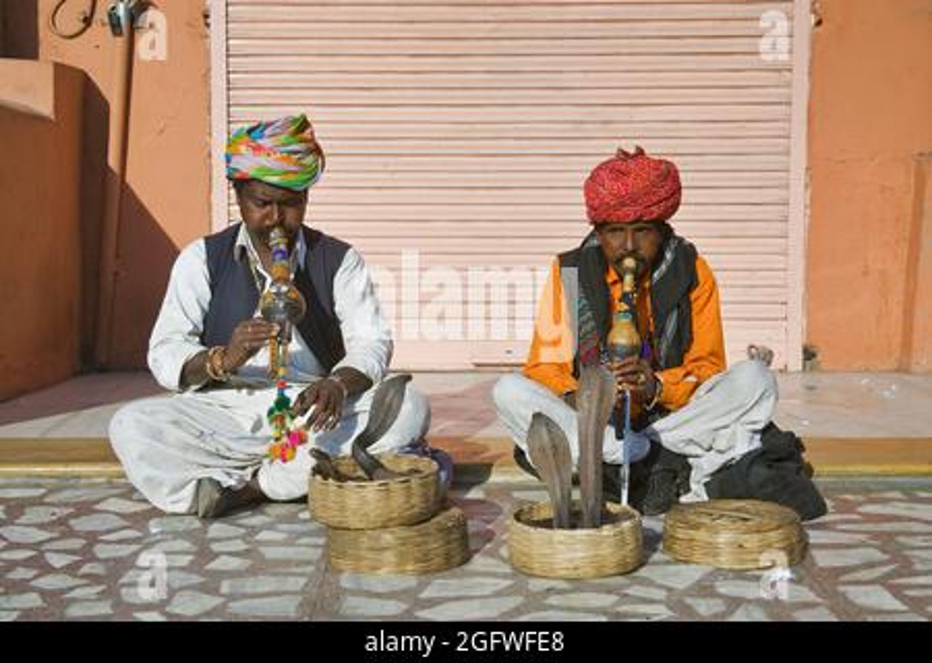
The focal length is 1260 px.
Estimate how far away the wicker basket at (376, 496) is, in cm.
349.4
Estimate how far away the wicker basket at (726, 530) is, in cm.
349.8
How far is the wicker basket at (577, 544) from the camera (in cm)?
336.9
